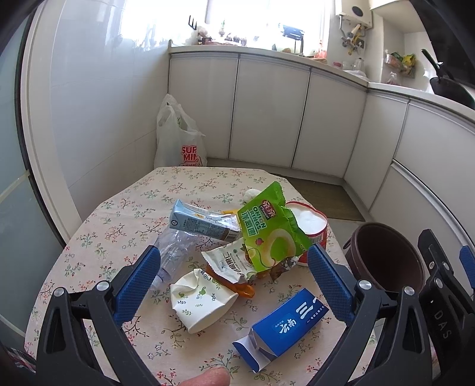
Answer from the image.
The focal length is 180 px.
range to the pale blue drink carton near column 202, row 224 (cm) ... 29.3
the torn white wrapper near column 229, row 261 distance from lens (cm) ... 27.6
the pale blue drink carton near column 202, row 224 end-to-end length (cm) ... 12.1
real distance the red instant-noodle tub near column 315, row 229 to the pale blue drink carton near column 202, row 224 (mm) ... 186
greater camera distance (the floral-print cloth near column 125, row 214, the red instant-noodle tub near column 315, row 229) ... floral-print cloth
